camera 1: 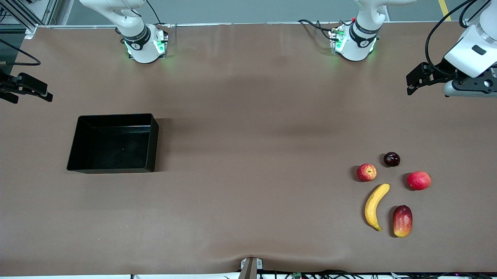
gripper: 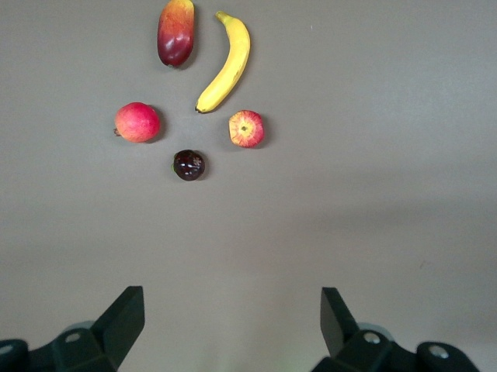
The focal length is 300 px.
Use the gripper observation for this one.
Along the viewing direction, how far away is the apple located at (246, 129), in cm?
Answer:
54.1 cm
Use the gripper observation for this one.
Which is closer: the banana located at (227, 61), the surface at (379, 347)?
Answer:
the surface at (379, 347)
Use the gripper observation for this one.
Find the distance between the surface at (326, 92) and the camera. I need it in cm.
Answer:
58.4 cm
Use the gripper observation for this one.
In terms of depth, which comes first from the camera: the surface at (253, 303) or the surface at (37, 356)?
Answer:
the surface at (37, 356)
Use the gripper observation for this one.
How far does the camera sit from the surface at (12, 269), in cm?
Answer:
67.1 cm
